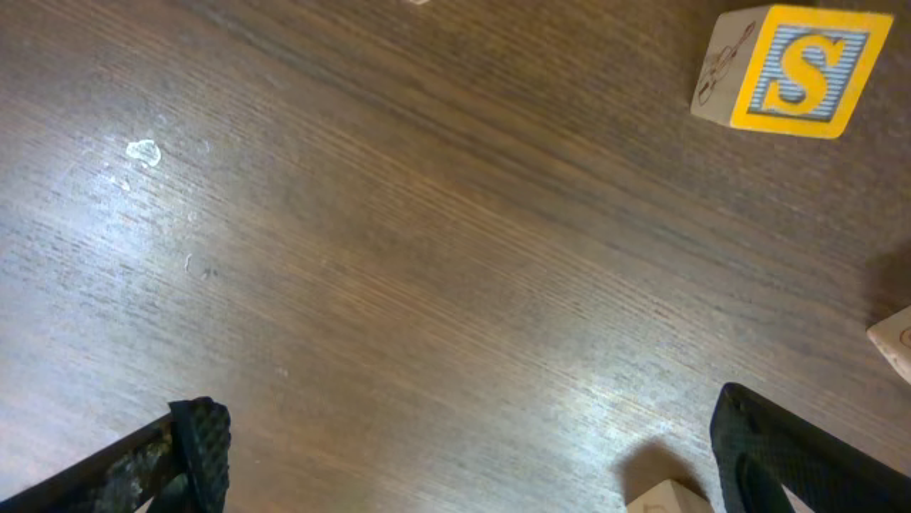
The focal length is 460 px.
> Which of the block at (x=792, y=54) or the wooden cube at (x=890, y=334) could the wrist camera touch with a longer straight move?
the wooden cube
> Suppose you stand behind the camera facing the same way. Which shoulder, right or left, is the wooden cube at (x=890, y=334) closer to?
right
> If the block at (x=792, y=54) were pushed farther away from the gripper in the camera view, which side of the gripper would it end up on, left or right?
right
